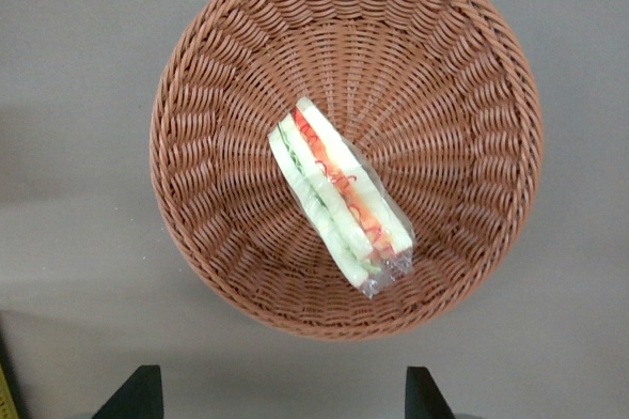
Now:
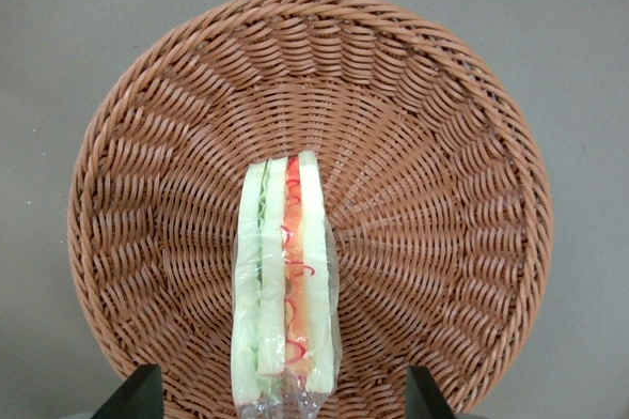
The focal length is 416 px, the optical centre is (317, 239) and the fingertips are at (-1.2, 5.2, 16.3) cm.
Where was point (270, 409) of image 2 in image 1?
[379, 276]
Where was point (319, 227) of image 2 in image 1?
[341, 145]
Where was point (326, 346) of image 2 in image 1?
[391, 218]
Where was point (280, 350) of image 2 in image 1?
[363, 236]
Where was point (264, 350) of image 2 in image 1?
[353, 242]
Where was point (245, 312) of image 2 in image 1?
[327, 230]
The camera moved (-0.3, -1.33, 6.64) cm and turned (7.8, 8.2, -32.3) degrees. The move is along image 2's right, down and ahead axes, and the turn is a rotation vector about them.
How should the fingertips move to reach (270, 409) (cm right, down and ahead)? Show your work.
In image 1: (379, 276)
Lens distortion: small
With the camera's turn undone = (379, 276) rotated by (-7.8, -8.2, 32.3) degrees = (277, 342)
Parallax in y = 342 - 409 = -67 px
Pixels from centre = 342 - 239 = 103 px
Depth = (focal length * move down - pixels from centre * move ahead) / parallax = (416 * (-1.33) - 103 * 6.64) / (-67) = (-553.28 - 683.92) / (-67) = -1237.2 / (-67) = 18.5 cm
Right of the camera = (x - centre x) * depth / focal length = (270 - 317) * 18.5 / 416 = -2.1 cm
Down from the camera = (y - centre y) * depth / focal length = (409 - 239) * 18.5 / 416 = 7.6 cm
Offset = (right, down, depth) - fingertips = (-2.1, 7.6, 18.5) - (-1.2, 5.2, 16.3) = (-0.9, 2.4, 2.2) cm
Between the fingers? no
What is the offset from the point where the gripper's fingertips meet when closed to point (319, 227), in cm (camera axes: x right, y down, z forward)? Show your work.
In image 1: (341, 145)
Lens distortion: small
With the camera's turn undone = (341, 145) rotated by (-7.8, -8.2, 32.3) degrees = (315, 211)
Parallax in y = 211 - 227 = -16 px
Pixels from centre = 211 - 239 = -28 px
Depth = (focal length * move down - pixels from centre * move ahead) / parallax = (416 * (-1.33) - (-28) * 6.64) / (-16) = (-553.28 - (-185.92)) / (-16) = -367.36 / (-16) = 23.0 cm
Right of the camera = (x - centre x) * depth / focal length = (319 - 317) * 23.0 / 416 = 0.1 cm
Down from the camera = (y - centre y) * depth / focal length = (227 - 239) * 23.0 / 416 = -0.7 cm
Offset = (right, down, depth) - fingertips = (0.1, -0.7, 23.0) - (-1.2, 5.2, 16.3) = (1.3, -5.9, 6.7) cm
Between the fingers? no
